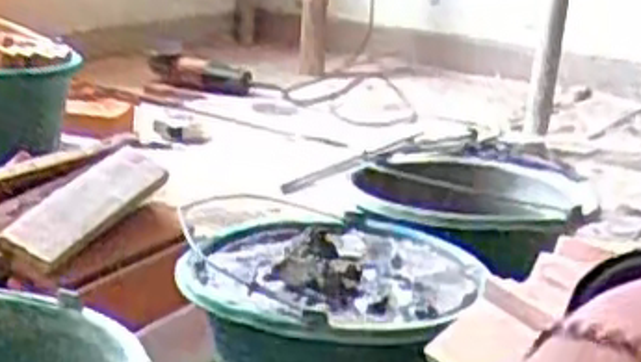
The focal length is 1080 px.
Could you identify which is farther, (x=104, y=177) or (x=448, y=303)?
(x=104, y=177)

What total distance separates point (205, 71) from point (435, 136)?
0.678 metres

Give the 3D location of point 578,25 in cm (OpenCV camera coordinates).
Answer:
(56.0, -33.8, 242.2)

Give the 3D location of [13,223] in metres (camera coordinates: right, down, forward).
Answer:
(-0.309, 0.043, 1.074)

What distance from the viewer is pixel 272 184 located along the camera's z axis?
1956 millimetres

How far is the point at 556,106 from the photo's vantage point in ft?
7.790

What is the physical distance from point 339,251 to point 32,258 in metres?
0.308

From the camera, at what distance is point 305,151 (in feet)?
6.815

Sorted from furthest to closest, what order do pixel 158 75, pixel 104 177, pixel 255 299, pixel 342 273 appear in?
pixel 158 75 > pixel 104 177 > pixel 342 273 > pixel 255 299

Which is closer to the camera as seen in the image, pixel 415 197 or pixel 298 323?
pixel 298 323

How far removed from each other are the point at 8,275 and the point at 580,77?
166.9 centimetres

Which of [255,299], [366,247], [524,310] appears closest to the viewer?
[524,310]

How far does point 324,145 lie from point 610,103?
0.714m

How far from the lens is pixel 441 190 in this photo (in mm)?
1153

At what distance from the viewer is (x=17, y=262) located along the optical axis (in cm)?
106.4

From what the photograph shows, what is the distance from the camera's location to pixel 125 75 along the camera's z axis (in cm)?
228.8

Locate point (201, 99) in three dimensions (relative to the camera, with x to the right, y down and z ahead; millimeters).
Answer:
(-252, -173, 2291)

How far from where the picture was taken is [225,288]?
0.911m

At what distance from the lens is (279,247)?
3.275ft

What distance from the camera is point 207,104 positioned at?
2.273 m

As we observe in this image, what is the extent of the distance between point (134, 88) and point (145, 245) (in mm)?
1180

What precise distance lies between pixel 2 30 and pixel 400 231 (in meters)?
0.824

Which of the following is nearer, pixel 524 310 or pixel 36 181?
pixel 524 310
